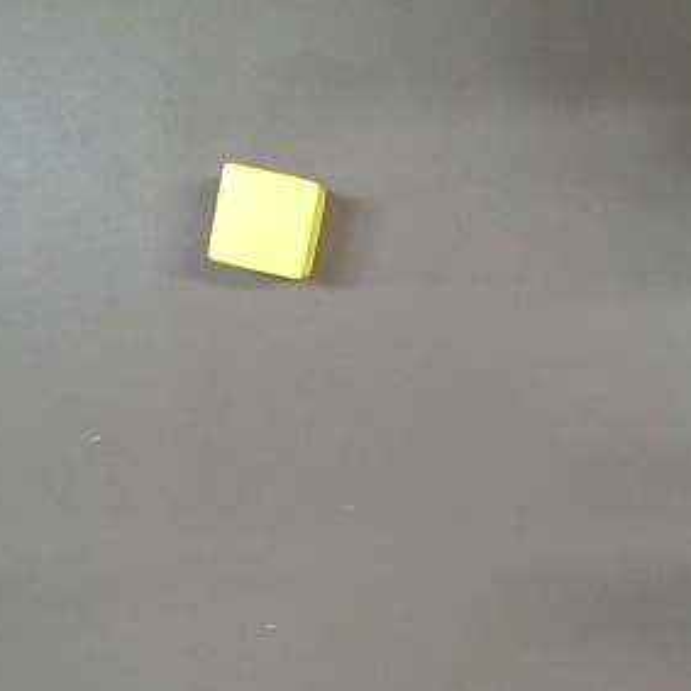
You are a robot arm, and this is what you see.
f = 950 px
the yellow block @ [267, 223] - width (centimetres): 5.7
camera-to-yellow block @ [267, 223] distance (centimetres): 48.1
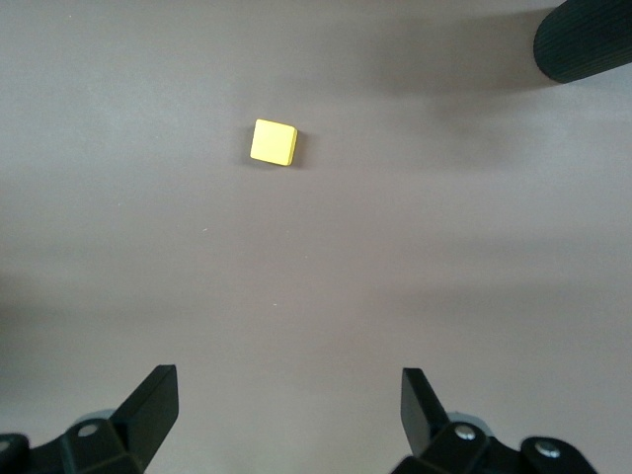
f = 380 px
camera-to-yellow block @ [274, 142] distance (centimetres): 48.8
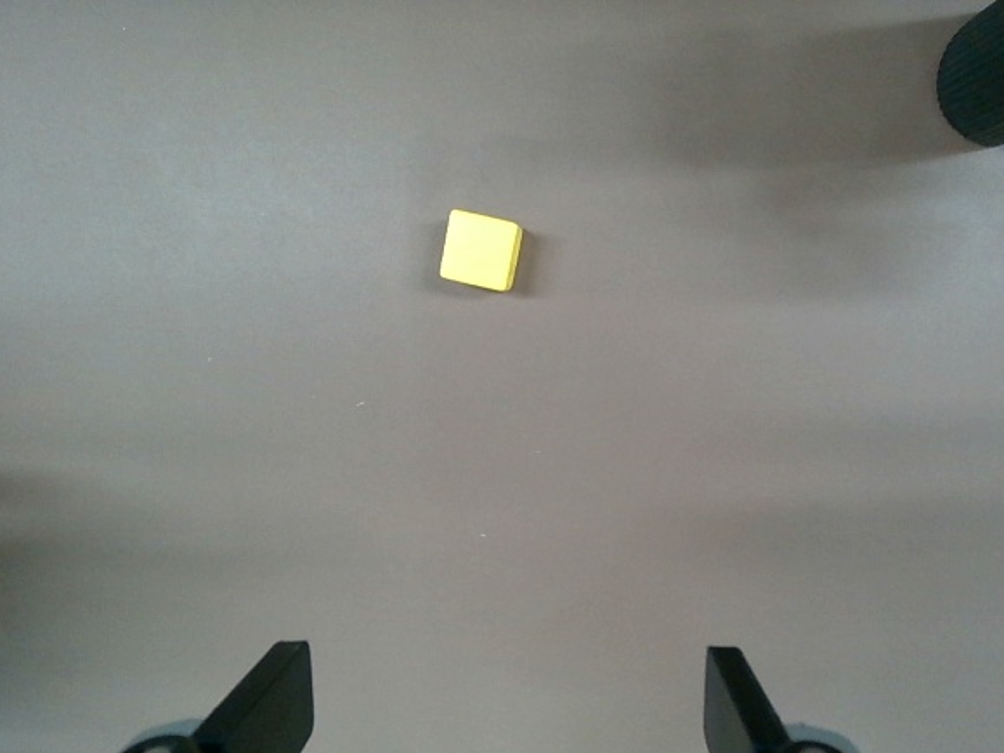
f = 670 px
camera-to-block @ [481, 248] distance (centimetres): 48.8
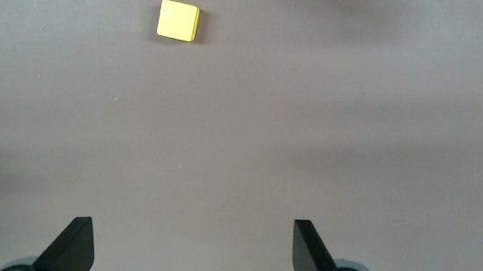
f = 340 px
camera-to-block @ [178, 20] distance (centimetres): 48.0
